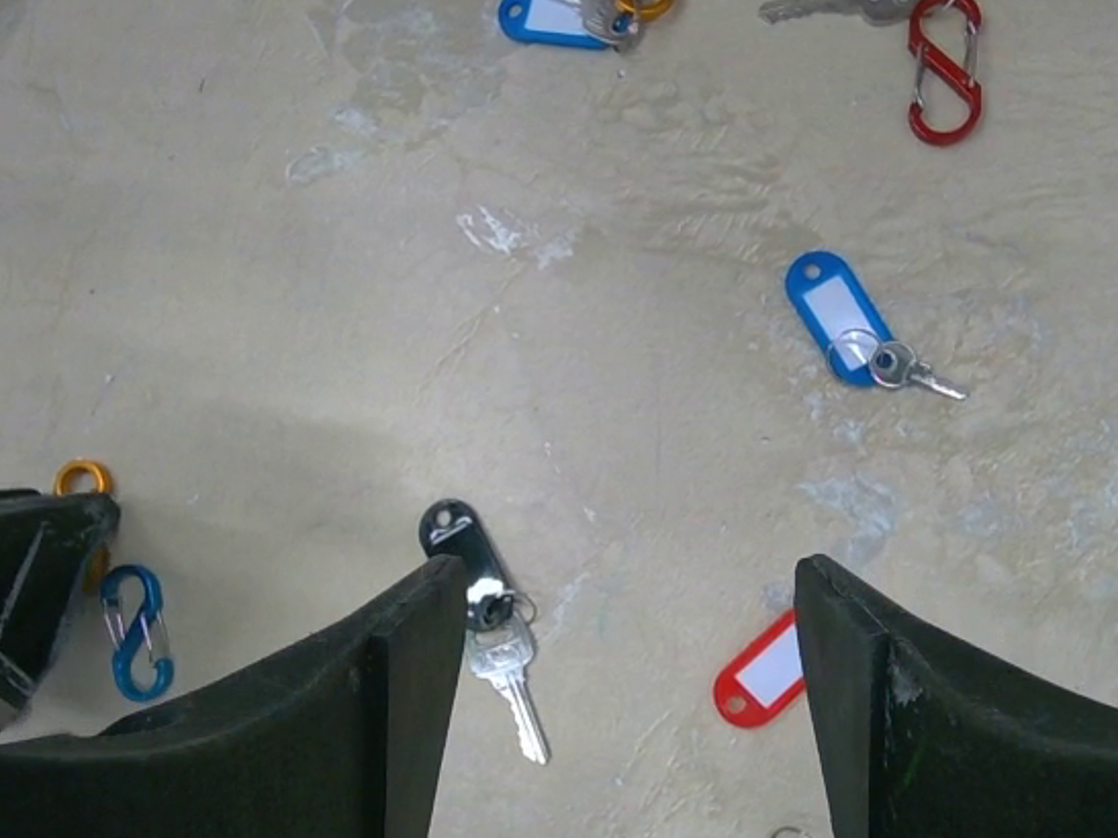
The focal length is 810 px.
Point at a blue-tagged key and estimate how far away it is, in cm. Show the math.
Position in the image: (836, 311)
Edge pixels: (804, 256), (867, 361)
Apparent span = sqrt((867 - 804)^2 + (361 - 256)^2) = 122 px
Real span: about 4.1 cm
Depth = focal length * real span / apparent span = 810 * 4.1 / 122 = 27.2 cm
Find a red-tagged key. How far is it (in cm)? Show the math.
Position in the image: (759, 681)
Edge pixels: (744, 649), (792, 702)
Apparent span = sqrt((792 - 744)^2 + (702 - 649)^2) = 72 px
Real span: about 2.3 cm
Depth = focal length * real span / apparent span = 810 * 2.3 / 72 = 25.9 cm
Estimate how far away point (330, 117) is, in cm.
30.3
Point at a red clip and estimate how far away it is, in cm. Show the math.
Position in the image: (959, 76)
Edge pixels: (916, 67), (973, 67)
Apparent span = 973 - 916 = 57 px
Real span: about 1.8 cm
Depth = focal length * real span / apparent span = 810 * 1.8 / 57 = 25.6 cm
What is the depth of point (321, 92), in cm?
30.5
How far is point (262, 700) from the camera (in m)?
0.082
